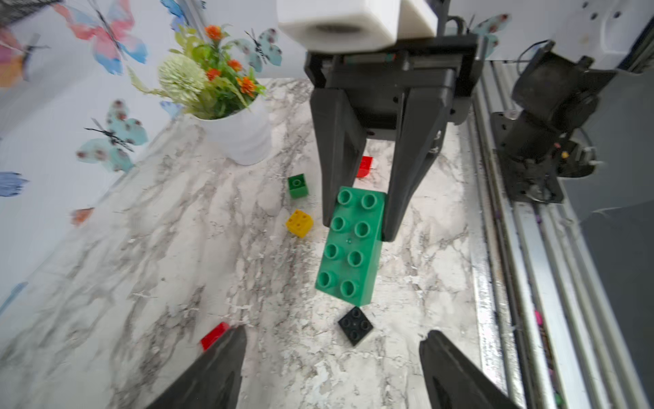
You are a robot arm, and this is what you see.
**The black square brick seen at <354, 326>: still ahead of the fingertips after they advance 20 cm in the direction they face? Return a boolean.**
False

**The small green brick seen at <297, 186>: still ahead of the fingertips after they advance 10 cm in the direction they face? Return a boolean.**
True

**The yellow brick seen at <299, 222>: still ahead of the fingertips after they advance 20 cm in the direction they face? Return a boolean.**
True

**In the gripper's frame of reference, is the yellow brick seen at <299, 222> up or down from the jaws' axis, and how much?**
The up/down move of the end effector in its own frame that lines it up with the yellow brick seen at <299, 222> is 9.1 cm down.

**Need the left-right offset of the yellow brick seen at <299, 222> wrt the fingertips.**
My estimate is 4.7 cm to the left.

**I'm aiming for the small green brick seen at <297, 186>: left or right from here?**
Left, as far as I can tell.

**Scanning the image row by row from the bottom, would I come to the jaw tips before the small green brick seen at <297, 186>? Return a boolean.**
True.

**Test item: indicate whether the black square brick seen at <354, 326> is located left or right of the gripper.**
I'm going with right.

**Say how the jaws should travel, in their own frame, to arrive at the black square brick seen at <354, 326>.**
It's 3.1 cm to the right, 16.1 cm down and 12.9 cm forward.

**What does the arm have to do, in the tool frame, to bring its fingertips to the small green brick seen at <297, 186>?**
The TCP reaches the small green brick seen at <297, 186> after a tool-frame translation of 5.6 cm to the left, 5.9 cm down and 30.8 cm forward.

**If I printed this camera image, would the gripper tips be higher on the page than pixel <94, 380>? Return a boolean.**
True.

